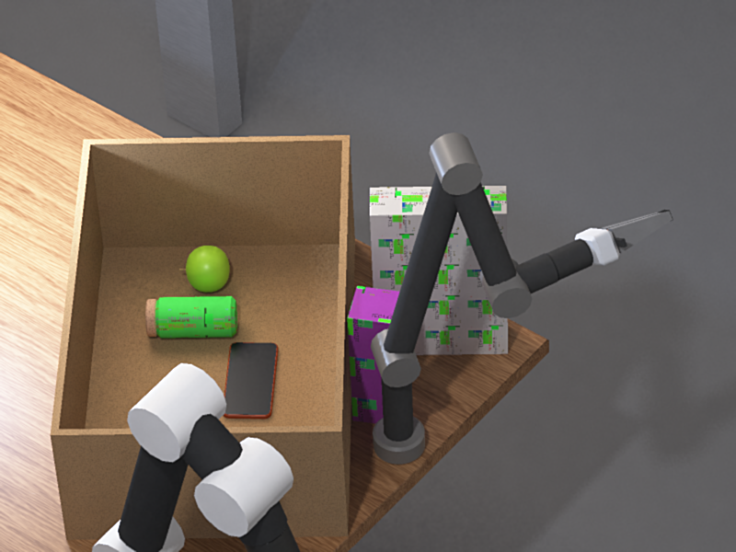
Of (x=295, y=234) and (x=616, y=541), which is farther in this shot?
(x=616, y=541)

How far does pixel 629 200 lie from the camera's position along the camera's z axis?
592.8 centimetres

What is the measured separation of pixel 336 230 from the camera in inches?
195.14

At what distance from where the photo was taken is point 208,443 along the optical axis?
4.03m

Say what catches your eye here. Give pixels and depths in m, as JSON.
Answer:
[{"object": "phone", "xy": [250, 380], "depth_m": 4.767}]

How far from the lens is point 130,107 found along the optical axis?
20.201ft

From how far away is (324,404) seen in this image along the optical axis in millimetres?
4739

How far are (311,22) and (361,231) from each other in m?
0.60

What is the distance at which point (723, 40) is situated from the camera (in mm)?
6236

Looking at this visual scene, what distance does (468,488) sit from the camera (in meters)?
5.44

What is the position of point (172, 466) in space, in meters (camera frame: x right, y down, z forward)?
(-0.249, 0.243, 4.113)

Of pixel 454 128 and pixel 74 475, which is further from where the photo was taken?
pixel 454 128

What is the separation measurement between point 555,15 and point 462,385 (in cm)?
169.9

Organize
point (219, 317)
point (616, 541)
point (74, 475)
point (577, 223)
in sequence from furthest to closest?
point (577, 223), point (616, 541), point (219, 317), point (74, 475)

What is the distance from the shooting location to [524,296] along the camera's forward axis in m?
4.40

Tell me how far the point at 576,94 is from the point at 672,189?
1.036ft

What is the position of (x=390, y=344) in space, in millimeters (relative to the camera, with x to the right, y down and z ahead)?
(32, 96, 4510)

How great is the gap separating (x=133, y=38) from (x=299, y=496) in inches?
78.37
